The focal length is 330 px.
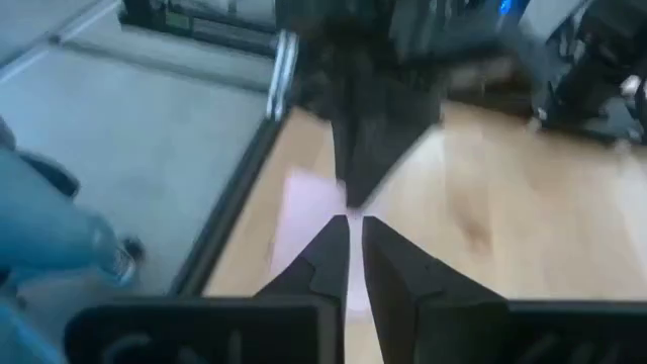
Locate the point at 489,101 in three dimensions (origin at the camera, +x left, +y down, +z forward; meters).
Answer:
(-0.216, -0.102, 0.420)

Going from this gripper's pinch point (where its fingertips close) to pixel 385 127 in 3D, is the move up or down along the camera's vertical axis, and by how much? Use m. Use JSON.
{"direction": "up", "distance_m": 0.049}

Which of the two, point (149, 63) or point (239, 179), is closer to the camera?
point (239, 179)

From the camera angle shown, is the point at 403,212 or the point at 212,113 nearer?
the point at 403,212

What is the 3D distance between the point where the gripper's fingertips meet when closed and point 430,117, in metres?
0.123

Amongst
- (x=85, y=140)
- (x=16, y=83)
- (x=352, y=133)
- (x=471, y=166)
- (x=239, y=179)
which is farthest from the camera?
(x=16, y=83)

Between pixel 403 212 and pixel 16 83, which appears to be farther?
pixel 16 83

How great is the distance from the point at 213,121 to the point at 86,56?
0.784m

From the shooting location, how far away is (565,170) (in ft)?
1.208

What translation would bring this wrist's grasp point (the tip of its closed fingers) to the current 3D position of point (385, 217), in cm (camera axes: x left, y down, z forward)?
(-4.8, 1.6, 19.4)

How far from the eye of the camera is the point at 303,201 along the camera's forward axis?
0.993 ft

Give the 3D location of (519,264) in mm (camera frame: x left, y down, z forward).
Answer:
(-176, 75, 290)

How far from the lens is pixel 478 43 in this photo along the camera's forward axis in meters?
0.161

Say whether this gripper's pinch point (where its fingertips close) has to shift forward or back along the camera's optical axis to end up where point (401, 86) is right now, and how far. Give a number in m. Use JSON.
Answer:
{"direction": "forward", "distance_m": 0.080}

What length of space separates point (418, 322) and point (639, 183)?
0.461m

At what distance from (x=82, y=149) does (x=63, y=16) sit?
3.027 feet

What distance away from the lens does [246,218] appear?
286 mm

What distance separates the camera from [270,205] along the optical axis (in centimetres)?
29.7

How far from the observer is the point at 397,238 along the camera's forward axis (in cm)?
8.6

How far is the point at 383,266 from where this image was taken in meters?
0.081

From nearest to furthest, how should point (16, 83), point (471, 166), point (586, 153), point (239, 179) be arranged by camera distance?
point (239, 179), point (471, 166), point (586, 153), point (16, 83)

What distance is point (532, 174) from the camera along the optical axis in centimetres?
35.9

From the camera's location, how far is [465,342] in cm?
4.5

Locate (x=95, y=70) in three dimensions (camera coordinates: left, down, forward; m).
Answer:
(1.069, -0.518, 1.520)

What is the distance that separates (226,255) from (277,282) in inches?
8.49

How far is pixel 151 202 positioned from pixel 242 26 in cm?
93.7

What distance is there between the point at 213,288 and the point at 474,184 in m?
0.270
